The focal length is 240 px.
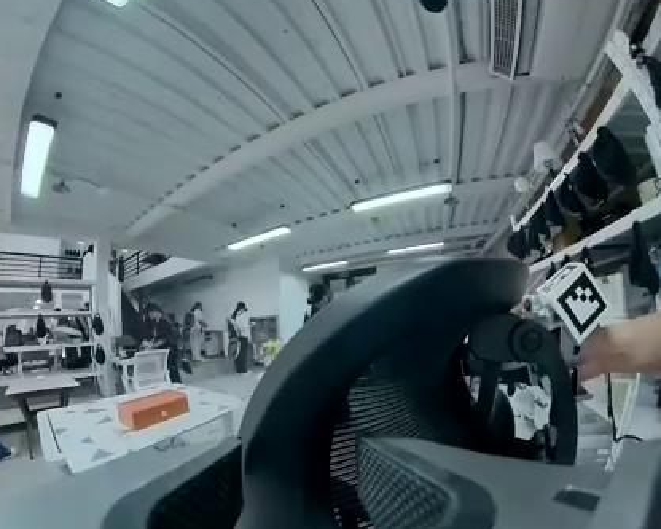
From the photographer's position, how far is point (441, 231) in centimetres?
513.7

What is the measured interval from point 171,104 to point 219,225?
253.4cm

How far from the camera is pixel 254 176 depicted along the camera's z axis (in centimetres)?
282.6

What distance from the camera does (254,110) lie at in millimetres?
1899

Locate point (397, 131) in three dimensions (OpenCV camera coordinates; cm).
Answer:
(69.1, -135.3, 237.8)

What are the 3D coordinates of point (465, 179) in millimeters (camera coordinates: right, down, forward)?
(1928, -1252, 3308)

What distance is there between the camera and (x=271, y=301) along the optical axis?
16.393ft

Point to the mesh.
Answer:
(400, 402)

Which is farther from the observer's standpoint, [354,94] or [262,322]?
[262,322]

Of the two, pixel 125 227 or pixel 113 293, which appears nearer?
pixel 125 227

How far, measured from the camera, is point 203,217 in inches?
140.13

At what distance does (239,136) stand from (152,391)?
2.278 meters

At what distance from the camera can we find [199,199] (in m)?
3.081

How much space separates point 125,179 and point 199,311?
12.024 ft

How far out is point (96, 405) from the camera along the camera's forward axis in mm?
676

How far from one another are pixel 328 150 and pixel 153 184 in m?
2.117

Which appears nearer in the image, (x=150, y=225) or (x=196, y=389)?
(x=196, y=389)

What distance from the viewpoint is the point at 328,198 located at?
363.5 centimetres
